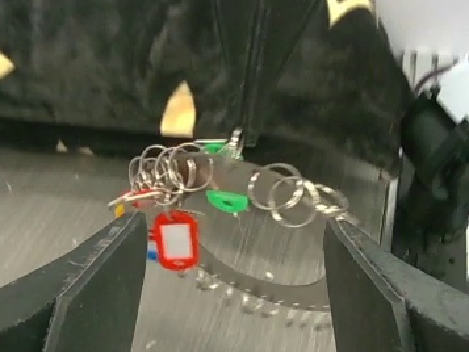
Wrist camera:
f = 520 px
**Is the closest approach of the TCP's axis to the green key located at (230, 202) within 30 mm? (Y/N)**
N

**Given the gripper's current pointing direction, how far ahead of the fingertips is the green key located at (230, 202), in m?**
About 0.056 m

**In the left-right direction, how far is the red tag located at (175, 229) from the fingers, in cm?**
2.7 cm left

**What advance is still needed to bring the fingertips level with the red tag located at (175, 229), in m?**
About 0.042 m

